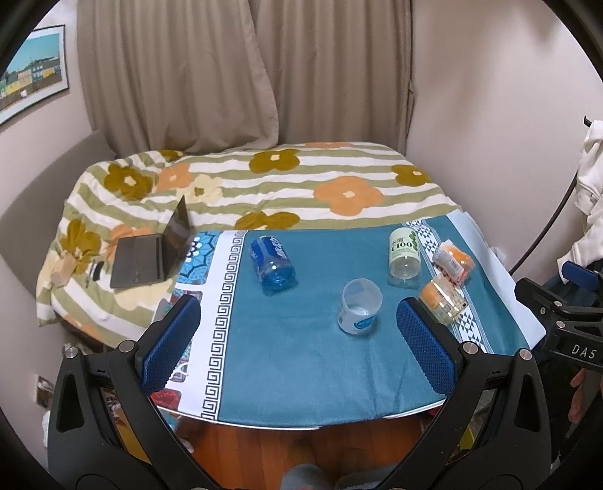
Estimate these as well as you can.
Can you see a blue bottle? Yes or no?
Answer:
Yes
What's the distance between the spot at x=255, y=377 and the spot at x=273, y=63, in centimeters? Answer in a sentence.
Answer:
The distance is about 141.7 cm.
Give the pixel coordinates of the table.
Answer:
x=308, y=415
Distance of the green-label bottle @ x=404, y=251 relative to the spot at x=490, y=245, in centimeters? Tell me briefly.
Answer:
About 73.9 cm, straight-line.
